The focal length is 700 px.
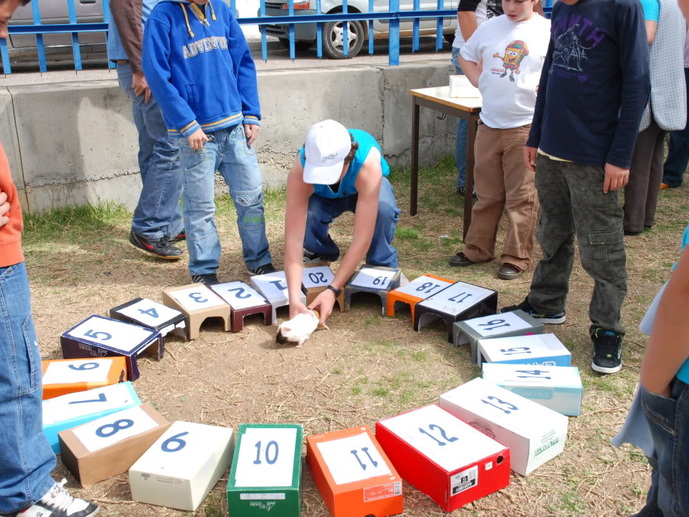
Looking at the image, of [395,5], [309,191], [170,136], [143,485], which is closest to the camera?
[143,485]

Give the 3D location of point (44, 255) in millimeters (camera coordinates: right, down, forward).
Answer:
(-2020, -20, 4730)

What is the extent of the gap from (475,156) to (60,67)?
6206 millimetres

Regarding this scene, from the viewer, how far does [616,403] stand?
9.80 ft

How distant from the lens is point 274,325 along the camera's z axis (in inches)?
150

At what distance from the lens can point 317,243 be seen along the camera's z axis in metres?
4.36

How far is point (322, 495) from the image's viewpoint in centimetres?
246

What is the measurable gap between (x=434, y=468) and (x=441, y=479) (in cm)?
4

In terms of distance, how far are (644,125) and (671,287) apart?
3.67 metres

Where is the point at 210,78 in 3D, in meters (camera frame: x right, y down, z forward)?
(-0.75, -1.01, 3.97)

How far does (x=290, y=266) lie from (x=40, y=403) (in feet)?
5.39

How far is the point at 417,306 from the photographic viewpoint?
3.66m

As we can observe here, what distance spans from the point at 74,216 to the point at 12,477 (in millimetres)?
3405

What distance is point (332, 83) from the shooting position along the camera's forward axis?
232 inches

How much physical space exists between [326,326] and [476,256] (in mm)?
1311

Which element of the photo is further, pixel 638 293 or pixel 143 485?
pixel 638 293

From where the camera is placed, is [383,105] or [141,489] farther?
[383,105]

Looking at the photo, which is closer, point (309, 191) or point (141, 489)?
point (141, 489)

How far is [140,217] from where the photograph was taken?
15.3ft

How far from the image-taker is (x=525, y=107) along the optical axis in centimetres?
417

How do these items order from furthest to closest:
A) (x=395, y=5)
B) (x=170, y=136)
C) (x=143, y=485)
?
1. (x=395, y=5)
2. (x=170, y=136)
3. (x=143, y=485)

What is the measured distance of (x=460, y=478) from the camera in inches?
92.6

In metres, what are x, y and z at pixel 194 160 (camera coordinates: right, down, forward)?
(-0.86, -0.56, 4.02)
